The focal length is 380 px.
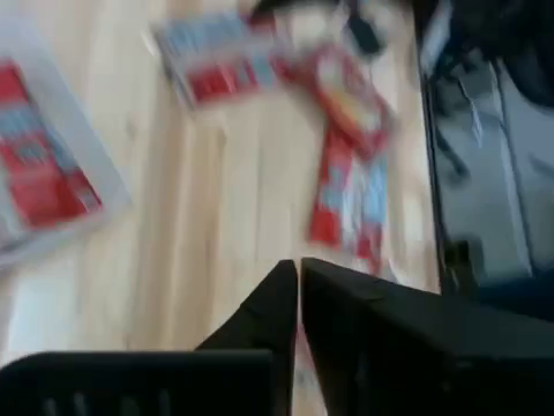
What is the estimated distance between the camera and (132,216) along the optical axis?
37.2cm

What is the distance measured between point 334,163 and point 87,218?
1.014ft

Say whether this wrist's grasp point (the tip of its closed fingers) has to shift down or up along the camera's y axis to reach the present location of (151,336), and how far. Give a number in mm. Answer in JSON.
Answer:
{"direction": "down", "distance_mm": 100}

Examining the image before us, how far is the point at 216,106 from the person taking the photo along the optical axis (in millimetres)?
466

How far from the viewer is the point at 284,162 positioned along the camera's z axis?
0.481m

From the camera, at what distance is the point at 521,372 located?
0.117ft

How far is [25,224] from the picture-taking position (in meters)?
0.325

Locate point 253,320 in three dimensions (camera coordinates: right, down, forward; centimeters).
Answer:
(-0.4, 2.0, 6.7)

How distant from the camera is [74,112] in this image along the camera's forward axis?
1.258 feet

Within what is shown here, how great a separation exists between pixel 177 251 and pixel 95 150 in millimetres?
135

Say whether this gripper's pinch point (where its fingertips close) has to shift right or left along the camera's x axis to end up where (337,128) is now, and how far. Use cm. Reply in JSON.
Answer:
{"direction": "right", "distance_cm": 7.7}

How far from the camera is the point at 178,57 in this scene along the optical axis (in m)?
0.461

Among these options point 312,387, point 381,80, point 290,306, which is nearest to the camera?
point 290,306

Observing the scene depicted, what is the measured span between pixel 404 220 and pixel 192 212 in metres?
0.300

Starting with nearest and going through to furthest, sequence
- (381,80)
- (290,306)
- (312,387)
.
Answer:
(290,306) → (312,387) → (381,80)

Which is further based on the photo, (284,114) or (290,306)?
(284,114)

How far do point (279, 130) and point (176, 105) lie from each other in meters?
0.137

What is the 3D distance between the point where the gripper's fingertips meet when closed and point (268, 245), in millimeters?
320

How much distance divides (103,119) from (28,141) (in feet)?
0.250

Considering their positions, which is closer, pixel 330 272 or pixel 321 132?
pixel 330 272

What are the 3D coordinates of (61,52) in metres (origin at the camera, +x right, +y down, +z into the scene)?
(-0.237, -0.171, 0.400)

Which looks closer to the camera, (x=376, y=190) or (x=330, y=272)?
(x=330, y=272)

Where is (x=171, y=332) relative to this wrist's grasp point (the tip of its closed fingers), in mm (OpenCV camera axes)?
(-106, 98, 240)

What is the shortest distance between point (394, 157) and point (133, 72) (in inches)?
14.76

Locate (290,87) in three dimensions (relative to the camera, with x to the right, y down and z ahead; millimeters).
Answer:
(18, -169, 528)

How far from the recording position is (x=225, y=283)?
1.283 ft

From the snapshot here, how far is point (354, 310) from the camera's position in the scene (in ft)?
0.226
